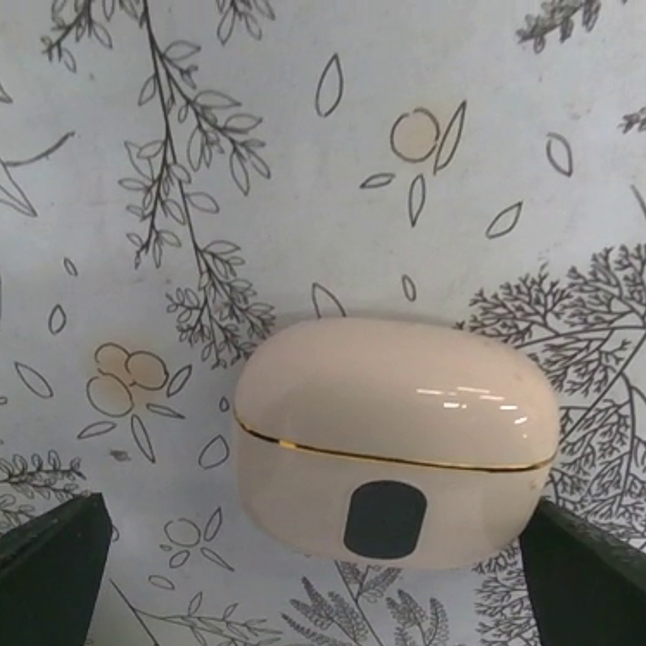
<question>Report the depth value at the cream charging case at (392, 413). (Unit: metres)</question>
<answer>Maybe 0.111 metres.</answer>
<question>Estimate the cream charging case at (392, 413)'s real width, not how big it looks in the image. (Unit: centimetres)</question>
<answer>5.0 centimetres</answer>
